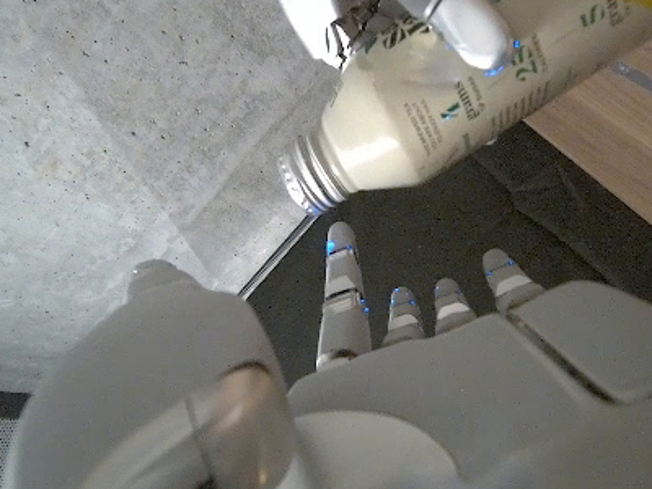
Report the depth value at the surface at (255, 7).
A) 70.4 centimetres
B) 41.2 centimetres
A
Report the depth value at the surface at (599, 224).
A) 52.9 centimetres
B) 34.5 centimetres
A
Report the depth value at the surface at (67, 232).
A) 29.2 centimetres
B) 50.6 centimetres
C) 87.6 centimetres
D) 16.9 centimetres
C
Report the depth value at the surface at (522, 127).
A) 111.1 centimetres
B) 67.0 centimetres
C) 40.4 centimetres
B
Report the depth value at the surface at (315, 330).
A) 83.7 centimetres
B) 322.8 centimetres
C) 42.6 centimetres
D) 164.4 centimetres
A
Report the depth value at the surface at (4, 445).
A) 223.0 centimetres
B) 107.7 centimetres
B
